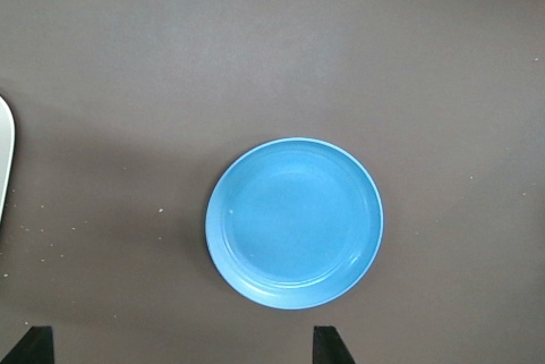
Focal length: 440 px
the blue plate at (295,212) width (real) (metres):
0.197
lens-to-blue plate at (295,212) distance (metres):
0.507
